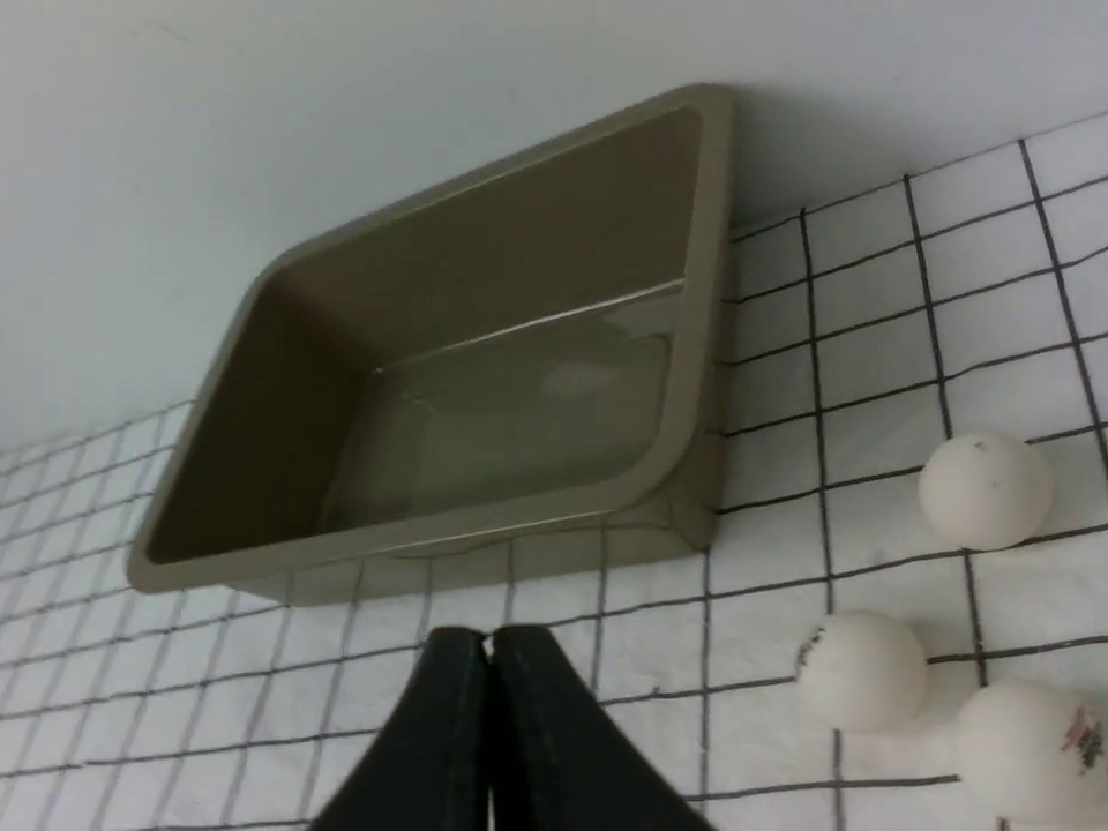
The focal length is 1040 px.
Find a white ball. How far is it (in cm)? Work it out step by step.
Pixel: (987, 483)
Edges: (986, 434), (986, 549)
Size in pixels = 549 − 434 = 115 px
Real size ≈ 3.8 cm
Distance = focal length × real size ÷ size in pixels = 1040 × 3.8 ÷ 115 = 34.4 cm
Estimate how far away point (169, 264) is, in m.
0.653
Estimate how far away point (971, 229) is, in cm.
45.2
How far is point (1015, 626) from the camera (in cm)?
34.5
